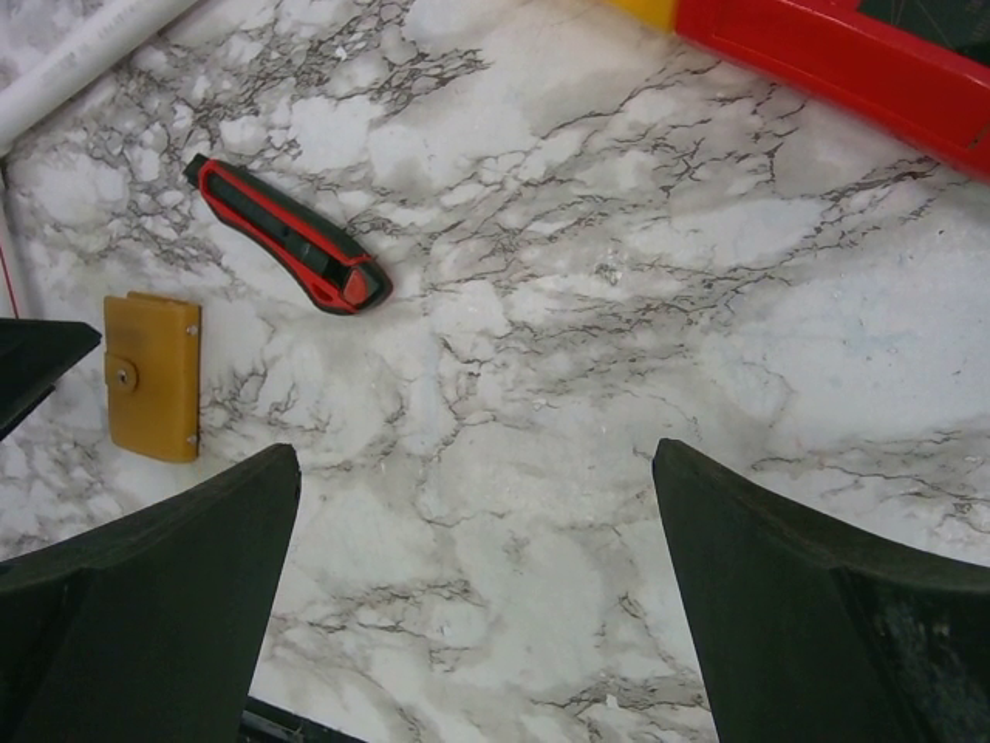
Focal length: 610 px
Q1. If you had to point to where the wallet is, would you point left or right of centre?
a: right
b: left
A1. b

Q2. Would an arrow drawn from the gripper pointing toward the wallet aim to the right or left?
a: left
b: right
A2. a

